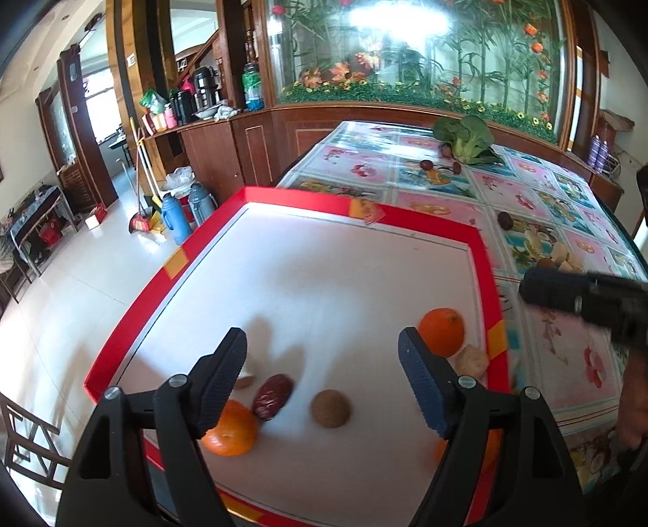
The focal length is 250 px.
Query: How far is the dark red wrinkled date at 272,396 located from the orange at 230,429 in millimetres?
Result: 34
Query: Does the dark red wrinkled date at 272,396 sit beyond the 90 millimeters mark from the camera?
Result: Yes
Query: What's the distance from my viewpoint to the orange at 230,429 in millimetres?
Result: 97
Query: In this photo, does the surface at 374,337 lie less than 80 millimeters from the point the shot was taken from?
Result: No
Query: Depth of the surface at 303,193 from the viewer in millimetres?
Result: 254
Query: What depth would a depth sensor at the camera report for the surface at 113,344 in millimetres?
Result: 129
Query: From the camera, how far is the surface at 273,473 in millimetres?
Result: 100
